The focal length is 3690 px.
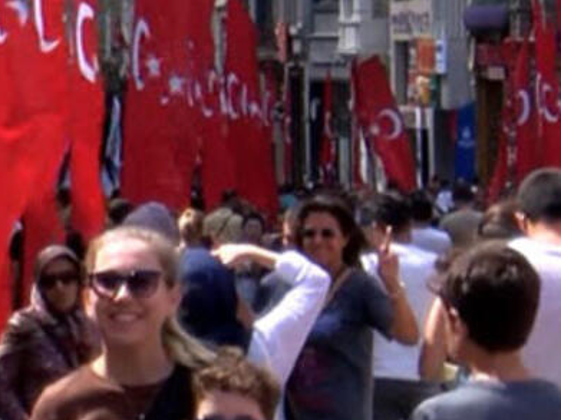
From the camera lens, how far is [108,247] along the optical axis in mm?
7189

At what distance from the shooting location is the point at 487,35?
68554 mm

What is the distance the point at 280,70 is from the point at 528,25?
35.7 ft

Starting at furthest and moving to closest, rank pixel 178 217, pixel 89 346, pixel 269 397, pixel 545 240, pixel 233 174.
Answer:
pixel 233 174
pixel 178 217
pixel 89 346
pixel 545 240
pixel 269 397

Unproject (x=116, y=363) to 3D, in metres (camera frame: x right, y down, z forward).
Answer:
(-0.32, 0.30, 7.13)

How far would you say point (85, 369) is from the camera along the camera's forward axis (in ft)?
23.9

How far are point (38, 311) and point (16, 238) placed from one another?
8.24 m

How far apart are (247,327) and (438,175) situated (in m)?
64.7

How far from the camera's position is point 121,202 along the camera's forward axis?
20.9 metres

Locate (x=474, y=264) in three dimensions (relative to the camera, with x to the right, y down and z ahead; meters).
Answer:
(0.40, 0.11, 7.53)

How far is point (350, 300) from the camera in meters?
12.9

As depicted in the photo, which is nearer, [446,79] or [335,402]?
[335,402]

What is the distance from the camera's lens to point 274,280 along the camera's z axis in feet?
39.3

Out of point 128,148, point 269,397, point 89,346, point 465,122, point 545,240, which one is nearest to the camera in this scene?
point 269,397

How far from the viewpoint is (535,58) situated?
42485 millimetres

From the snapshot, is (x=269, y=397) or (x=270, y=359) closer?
(x=269, y=397)

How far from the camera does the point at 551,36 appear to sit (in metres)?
46.3

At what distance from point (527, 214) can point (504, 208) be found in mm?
5246

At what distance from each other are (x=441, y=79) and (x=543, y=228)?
6429 centimetres

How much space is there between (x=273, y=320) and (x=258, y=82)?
93.8 feet

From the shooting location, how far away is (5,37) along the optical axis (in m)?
16.6

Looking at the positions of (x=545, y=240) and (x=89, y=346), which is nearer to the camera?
(x=545, y=240)

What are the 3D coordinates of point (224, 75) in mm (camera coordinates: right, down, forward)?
(-544, -1312, 35868)
